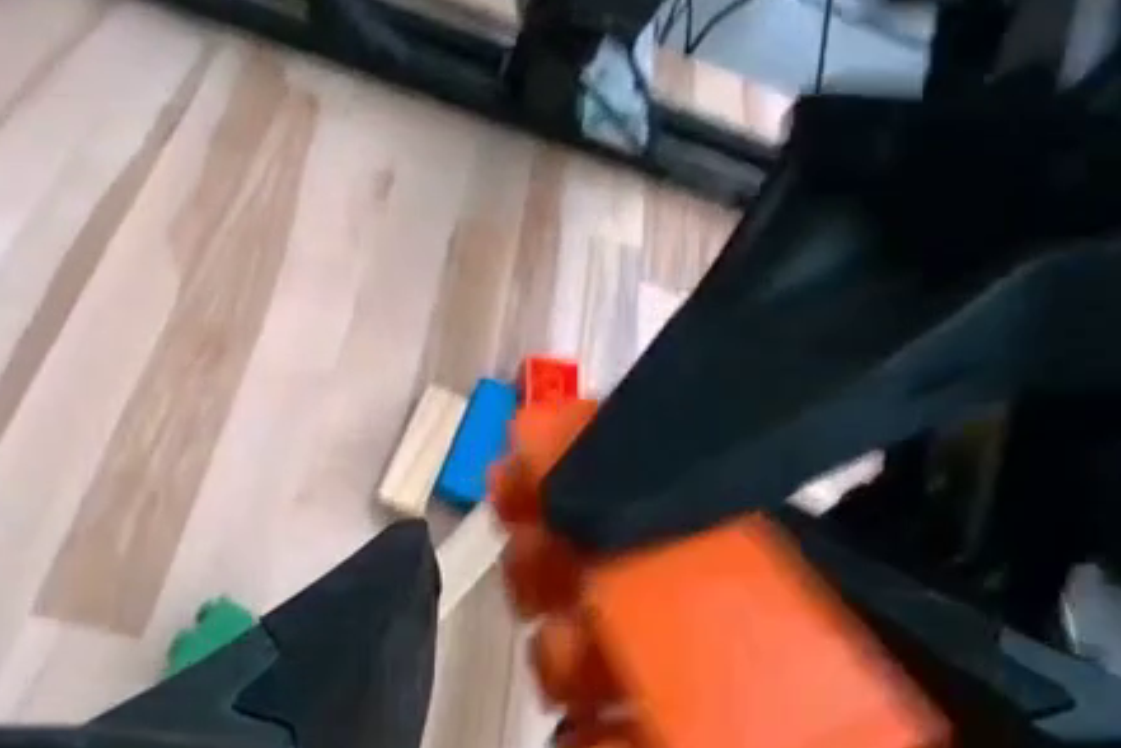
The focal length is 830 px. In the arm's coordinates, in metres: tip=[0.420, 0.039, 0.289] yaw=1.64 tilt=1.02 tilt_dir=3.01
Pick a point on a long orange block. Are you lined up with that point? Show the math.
Long orange block: pixel (756, 741)
Going straight down, the gripper lands at: (613, 556)
Error right in the image ≈ -0.003 m
Error up in the image ≈ -0.032 m
Image right, in the arm's axes = (cos(yaw), sin(yaw)) = (cos(1.64), sin(1.64)) = (-0.069, 0.998)
Image up, in the arm's axes = (-sin(yaw), cos(yaw)) = (-0.998, -0.069)
Move = error right × image right + error up × image up = -0.003 × (-0.069, 0.998) + (-0.032) × (-0.998, -0.069) = (0.032, -0.001) m
Target = tip + move = (0.420, 0.039) + (0.032, -0.001) = (0.452, 0.038) m
Distance to move = √(0.032² + (-0.001)²) = 0.032 m
Lined up (within 0.02 m)? 0.032 ≥ 0.02, so no
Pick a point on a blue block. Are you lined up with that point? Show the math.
Blue block: pixel (461, 469)
Going straight down, the gripper lands at: (613, 556)
Error right in the image ≈ 0.038 m (measured in the arm's xy plane; from this camera angle, the point appears left of the landing spot)
Error up in the image ≈ 0.182 m
Image right, in the arm's axes = (cos(yaw), sin(yaw)) = (cos(1.64), sin(1.64)) = (-0.069, 0.998)
Image up, in the arm's axes = (-sin(yaw), cos(yaw)) = (-0.998, -0.069)
Move = error right × image right + error up × image up = 0.038 × (-0.069, 0.998) + 0.182 × (-0.998, -0.069) = (-0.184, 0.025) m
Target = tip + move = (0.420, 0.039) + (-0.184, 0.025) = (0.236, 0.064) m
Distance to move = √((-0.184)² + 0.025²) = 0.186 m
Lined up (within 0.02 m)? 0.186 ≥ 0.02, so no
